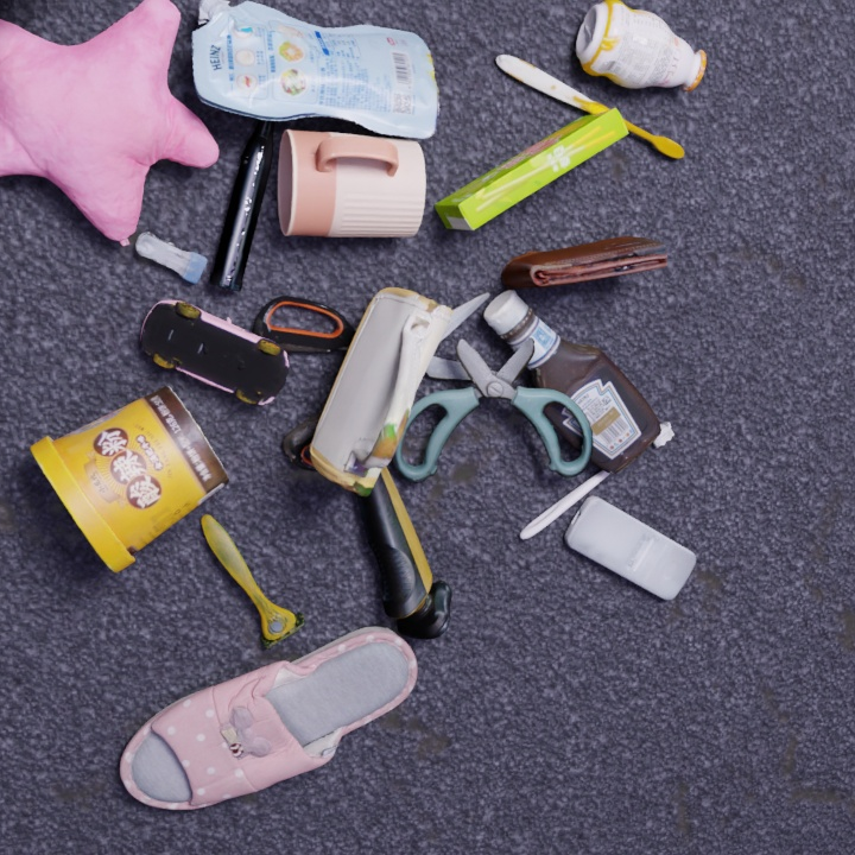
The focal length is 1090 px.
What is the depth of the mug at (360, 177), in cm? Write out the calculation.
Edge pixels: (276, 183), (426, 183)
Physical span across the line of sight ~ 11.9 cm
Span in the image = 426 - 276 = 150 px
Distance from the camera = focal length * physical span / span in the image = 1090 * 11.9 / 150 = 86.5 cm
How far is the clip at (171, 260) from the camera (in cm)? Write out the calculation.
Edge pixels: (134, 241), (203, 273)
Physical span across the line of sight ~ 6.1 cm
Span in the image = sqrt((203 - 134)**2 + (273 - 241)**2) = 76 px
Distance from the camera = focal length * physical span / span in the image = 1090 * 6.1 / 76 = 87.5 cm
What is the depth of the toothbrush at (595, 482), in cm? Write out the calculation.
Edge pixels: (522, 539), (672, 427)
Physical span across the line of sight ~ 17.7 cm
Span in the image = sqrt((672 - 522)**2 + (539 - 427)**2) = 187 px
Distance from the camera = focal length * physical span / span in the image = 1090 * 17.7 / 187 = 103.2 cm
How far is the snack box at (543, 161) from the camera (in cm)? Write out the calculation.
Edge pixels: (443, 224), (620, 115)
Physical span across the line of sight ~ 17.5 cm
Span in the image = sqrt((620 - 443)**2 + (224 - 115)**2) = 208 px
Distance from the camera = focal length * physical span / span in the image = 1090 * 17.5 / 208 = 91.7 cm
